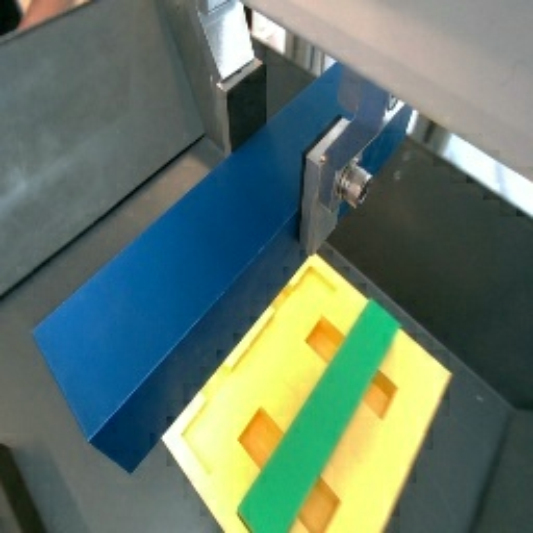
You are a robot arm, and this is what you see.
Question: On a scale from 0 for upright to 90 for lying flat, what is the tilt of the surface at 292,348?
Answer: 79 deg

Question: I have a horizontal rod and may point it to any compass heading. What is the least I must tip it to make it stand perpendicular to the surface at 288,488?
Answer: 87 deg

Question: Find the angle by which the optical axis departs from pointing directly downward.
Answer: 36 deg

